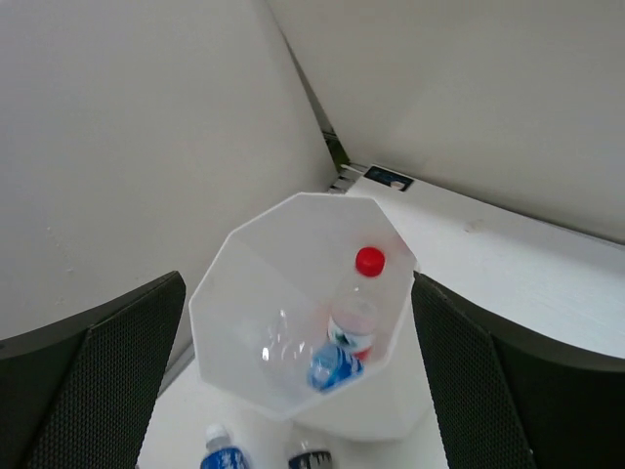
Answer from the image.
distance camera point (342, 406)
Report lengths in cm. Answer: It's 28.4 centimeters away.
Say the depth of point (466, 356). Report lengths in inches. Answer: Estimated at 3.8 inches.
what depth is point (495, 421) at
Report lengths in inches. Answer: Point (495, 421) sits about 3.2 inches away.
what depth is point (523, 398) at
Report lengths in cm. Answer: It's about 7.0 centimeters away.
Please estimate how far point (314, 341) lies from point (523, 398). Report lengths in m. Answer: It's about 0.457 meters.
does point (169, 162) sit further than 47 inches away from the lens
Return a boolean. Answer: false
